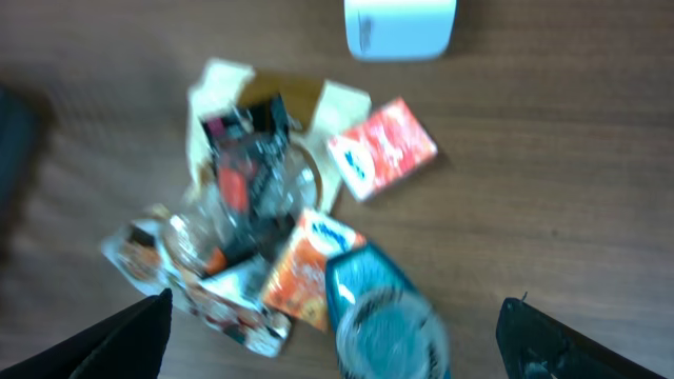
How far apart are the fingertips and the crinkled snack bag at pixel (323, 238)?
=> 14.7 centimeters, roughly.
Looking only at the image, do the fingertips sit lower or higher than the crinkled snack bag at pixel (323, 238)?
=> The fingertips are lower in the image.
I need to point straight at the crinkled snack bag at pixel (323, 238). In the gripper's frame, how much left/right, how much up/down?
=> You'd move 0.8 centimeters left and 6.1 centimeters down.
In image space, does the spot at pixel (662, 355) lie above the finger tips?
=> No.
